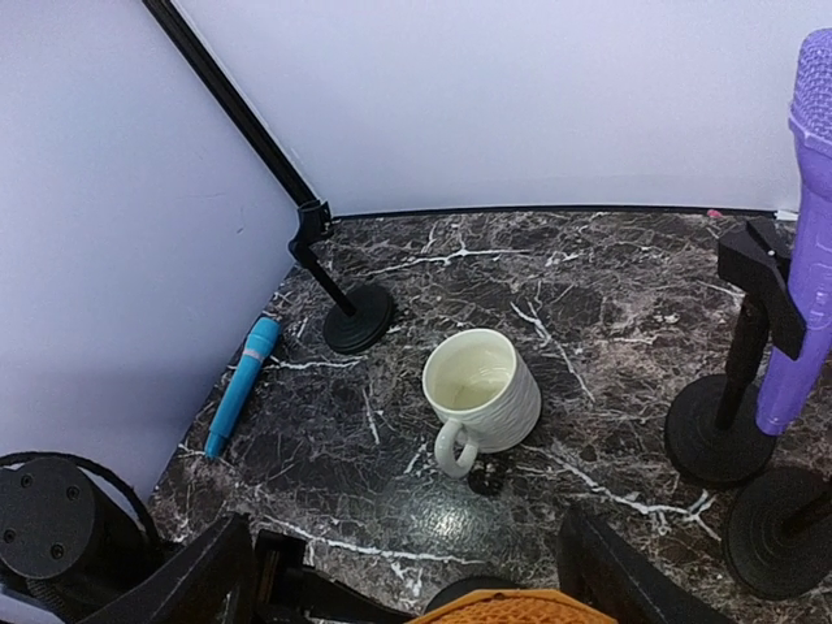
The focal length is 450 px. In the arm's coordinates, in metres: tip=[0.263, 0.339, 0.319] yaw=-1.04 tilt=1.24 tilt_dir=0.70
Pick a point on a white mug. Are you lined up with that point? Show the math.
White mug: at (495, 406)
Where the gripper would land, going straight down: (568, 608)
Error right in the picture ≈ -0.025 m
Error up in the picture ≈ 0.169 m
Picture right, in the arm's axes = (cos(yaw), sin(yaw)) = (cos(-1.04), sin(-1.04)) = (0.506, -0.862)
Picture up, in the arm's axes = (-sin(yaw), cos(yaw)) = (0.862, 0.506)
Move = error right × picture right + error up × picture up = -0.025 × (0.506, -0.862) + 0.169 × (0.862, 0.506) = (0.133, 0.107) m
Goal = tip + move = (0.263, 0.339) + (0.133, 0.107) = (0.396, 0.446) m
Length of the move = √(0.133² + 0.107²) = 0.171 m
Lined up (within 0.02 m)? 0.171 ≥ 0.02, so no
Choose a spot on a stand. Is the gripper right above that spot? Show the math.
Stand: at (718, 449)
Where the gripper would land, going straight down: (568, 608)
Error right in the picture ≈ 0.154 m
Error up in the picture ≈ 0.098 m
Picture right, in the arm's axes = (cos(yaw), sin(yaw)) = (cos(-1.04), sin(-1.04)) = (0.506, -0.862)
Picture up, in the arm's axes = (-sin(yaw), cos(yaw)) = (0.862, 0.506)
Move = error right × picture right + error up × picture up = 0.154 × (0.506, -0.862) + 0.098 × (0.862, 0.506) = (0.162, -0.083) m
Goal = tip + move = (0.263, 0.339) + (0.162, -0.083) = (0.425, 0.256) m
Length of the move = √(0.162² + (-0.083)²) = 0.182 m
Lined up (within 0.02 m)? 0.182 ≥ 0.02, so no
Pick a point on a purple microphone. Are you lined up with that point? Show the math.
Purple microphone: at (789, 380)
Where the gripper would land, going straight down: (568, 608)
Error right in the picture ≈ 0.162 m
Error up in the picture ≈ 0.066 m
Picture right, in the arm's axes = (cos(yaw), sin(yaw)) = (cos(-1.04), sin(-1.04)) = (0.506, -0.862)
Picture up, in the arm's axes = (-sin(yaw), cos(yaw)) = (0.862, 0.506)
Move = error right × picture right + error up × picture up = 0.162 × (0.506, -0.862) + 0.066 × (0.862, 0.506) = (0.139, -0.106) m
Goal = tip + move = (0.263, 0.339) + (0.139, -0.106) = (0.402, 0.233) m
Length of the move = √(0.139² + (-0.106)²) = 0.175 m
Lined up (within 0.02 m)? 0.175 ≥ 0.02, so no
